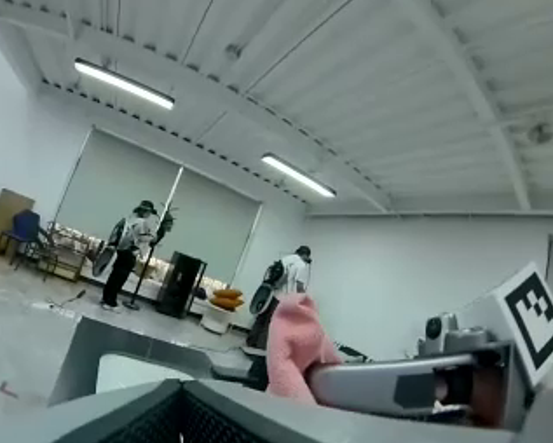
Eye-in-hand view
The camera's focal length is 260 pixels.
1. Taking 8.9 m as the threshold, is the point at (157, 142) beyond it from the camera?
no
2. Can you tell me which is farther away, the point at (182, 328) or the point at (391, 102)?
the point at (182, 328)
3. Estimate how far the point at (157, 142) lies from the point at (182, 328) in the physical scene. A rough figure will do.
3.1 m
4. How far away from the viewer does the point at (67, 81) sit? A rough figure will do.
3.0 m
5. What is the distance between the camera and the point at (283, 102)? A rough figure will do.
2.8 m
